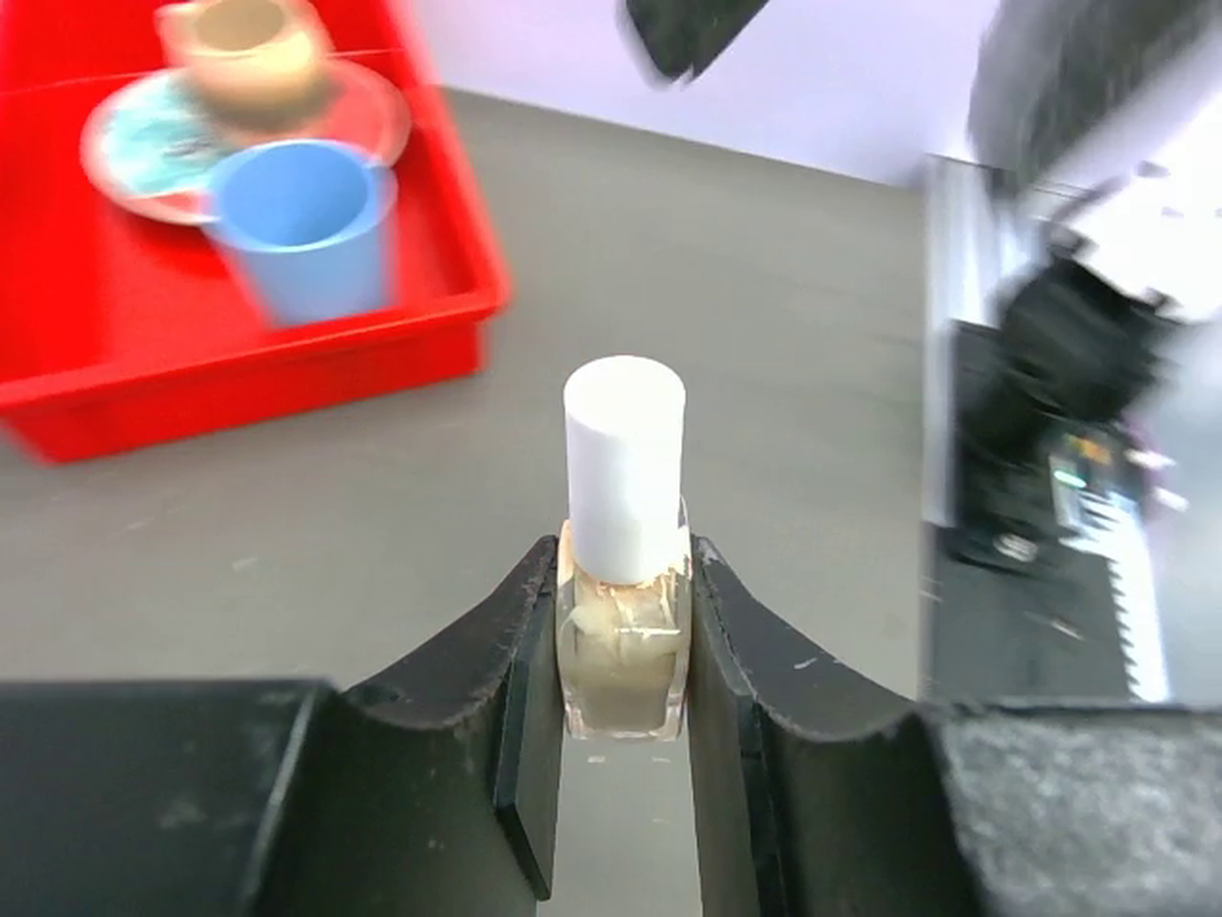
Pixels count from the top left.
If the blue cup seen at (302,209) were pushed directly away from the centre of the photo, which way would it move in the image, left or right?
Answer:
left
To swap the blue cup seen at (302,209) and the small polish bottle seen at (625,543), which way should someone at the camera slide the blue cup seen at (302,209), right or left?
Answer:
right
